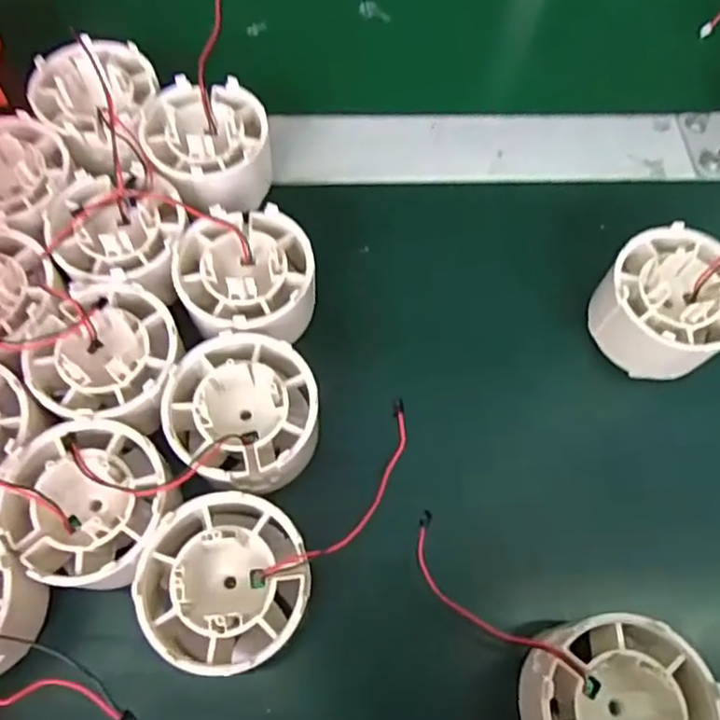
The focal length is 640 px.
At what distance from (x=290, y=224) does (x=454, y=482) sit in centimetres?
13.7

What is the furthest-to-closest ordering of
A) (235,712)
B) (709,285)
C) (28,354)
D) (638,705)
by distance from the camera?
(235,712) > (709,285) > (28,354) > (638,705)

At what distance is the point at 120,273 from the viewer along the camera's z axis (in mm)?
232

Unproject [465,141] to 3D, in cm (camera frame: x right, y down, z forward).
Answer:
(5.2, -10.7, 31.4)

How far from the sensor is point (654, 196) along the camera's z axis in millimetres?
304

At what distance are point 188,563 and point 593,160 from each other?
0.26 m

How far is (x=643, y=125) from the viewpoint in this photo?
323 mm

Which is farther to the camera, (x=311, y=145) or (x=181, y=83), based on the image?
(x=311, y=145)

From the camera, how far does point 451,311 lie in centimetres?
30.0

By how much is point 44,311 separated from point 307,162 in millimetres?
138

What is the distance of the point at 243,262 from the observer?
25.3cm

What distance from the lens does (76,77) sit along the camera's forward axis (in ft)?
0.91

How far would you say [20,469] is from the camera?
0.20 metres

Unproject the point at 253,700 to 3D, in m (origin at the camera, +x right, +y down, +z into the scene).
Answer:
(-0.046, 0.147, 0.277)

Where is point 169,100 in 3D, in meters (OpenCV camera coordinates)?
(-0.081, -0.110, 0.272)

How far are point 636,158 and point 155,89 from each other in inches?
8.92

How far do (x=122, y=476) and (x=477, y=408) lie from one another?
161mm

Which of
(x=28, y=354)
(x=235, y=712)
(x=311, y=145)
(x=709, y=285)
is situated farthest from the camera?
(x=311, y=145)

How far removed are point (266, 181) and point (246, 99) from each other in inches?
1.37

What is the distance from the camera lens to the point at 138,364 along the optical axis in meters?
0.22

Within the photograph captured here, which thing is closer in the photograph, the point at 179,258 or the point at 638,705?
the point at 638,705

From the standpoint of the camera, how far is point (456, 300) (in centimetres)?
30.0
